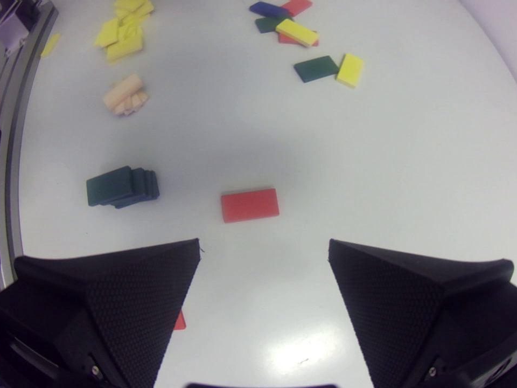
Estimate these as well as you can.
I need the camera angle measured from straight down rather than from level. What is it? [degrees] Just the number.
10
